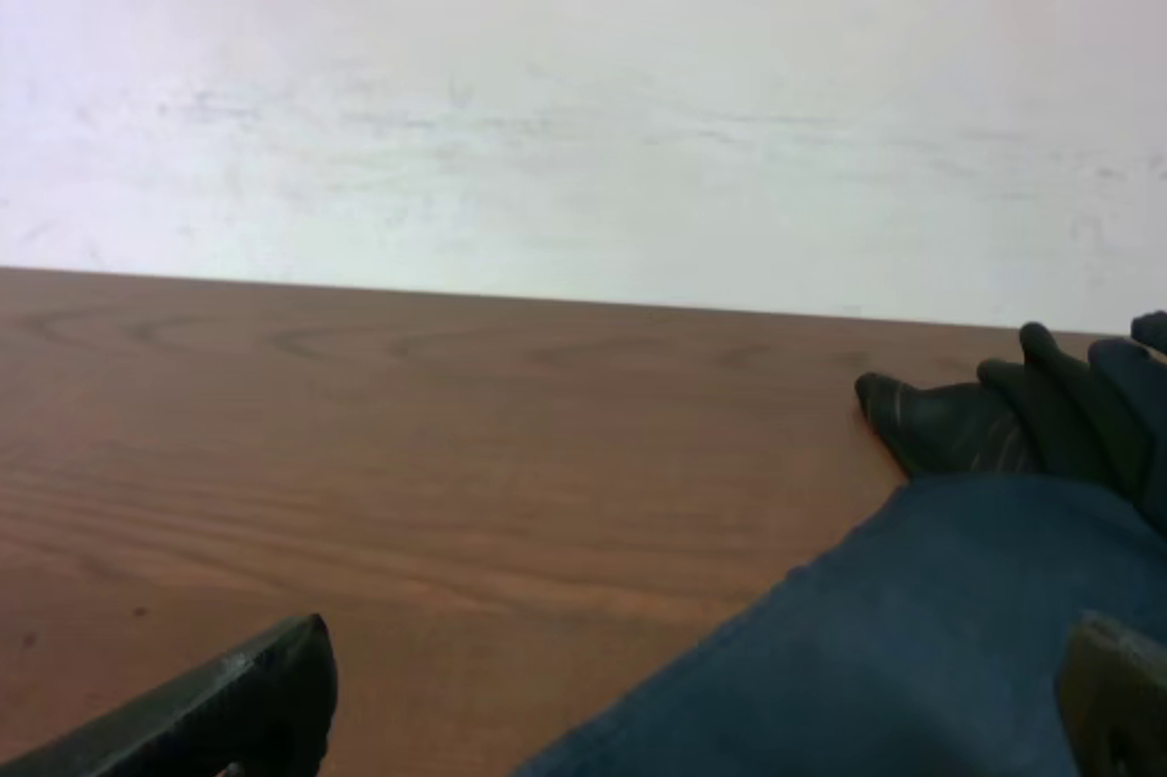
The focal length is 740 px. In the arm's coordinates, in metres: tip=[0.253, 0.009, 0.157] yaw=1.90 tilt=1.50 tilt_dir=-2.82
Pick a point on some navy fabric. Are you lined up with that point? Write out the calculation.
Navy fabric: at (862, 701)
Spot straight below the gripper: below the picture
Offset right in the picture ≈ 0.066 m
Offset up in the picture ≈ 0.124 m
Picture right, in the arm's axes = (cos(yaw), sin(yaw)) = (cos(1.90), sin(1.90)) = (-0.323, 0.946)
Picture up, in the arm's axes = (-sin(yaw), cos(yaw)) = (-0.946, -0.323)
Move = offset right * picture right + offset up * picture up = 0.066 * (-0.323, 0.946) + 0.124 * (-0.946, -0.323) = (-0.139, 0.022) m
Target = tip + move = (0.253, 0.009) + (-0.139, 0.022) = (0.114, 0.031) m
Distance to move = sqrt((-0.139)^2 + 0.022^2) = 0.141 m
Lined up (within 0.02 m)? 0.141 >= 0.02, so no
